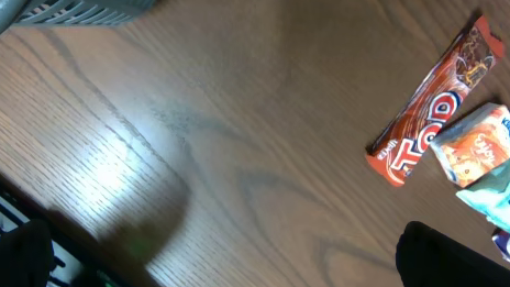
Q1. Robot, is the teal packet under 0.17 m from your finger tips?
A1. Nope.

